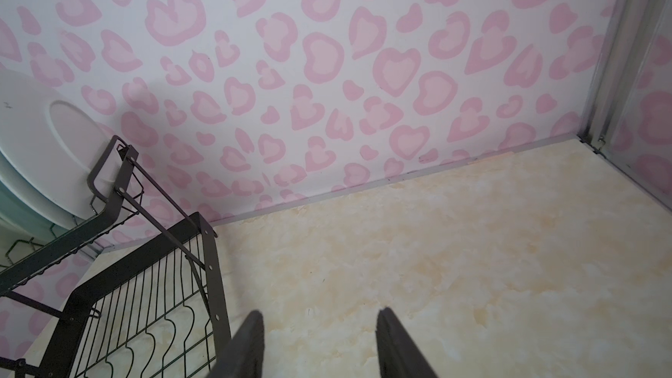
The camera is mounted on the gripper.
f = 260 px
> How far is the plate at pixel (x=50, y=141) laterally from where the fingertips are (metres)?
Left 0.282 metres.
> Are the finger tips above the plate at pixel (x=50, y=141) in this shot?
No.
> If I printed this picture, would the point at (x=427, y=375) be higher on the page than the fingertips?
No.
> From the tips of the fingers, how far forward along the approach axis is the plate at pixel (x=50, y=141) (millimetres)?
~192 millimetres.
